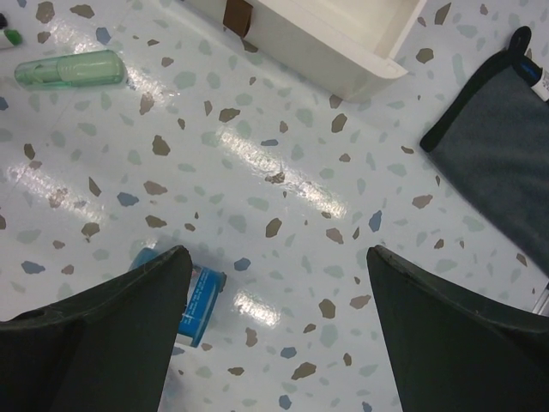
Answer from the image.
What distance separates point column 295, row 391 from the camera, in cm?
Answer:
Estimated at 33.7 cm.
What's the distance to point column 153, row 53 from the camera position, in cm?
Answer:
It's 30.2 cm away.
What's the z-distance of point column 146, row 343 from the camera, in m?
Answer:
Depth: 0.100 m.
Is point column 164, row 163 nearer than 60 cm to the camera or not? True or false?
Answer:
true
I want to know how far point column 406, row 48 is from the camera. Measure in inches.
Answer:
It's 13.0 in away.
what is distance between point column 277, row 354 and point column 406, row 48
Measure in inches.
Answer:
Roughly 12.9 in in a straight line.
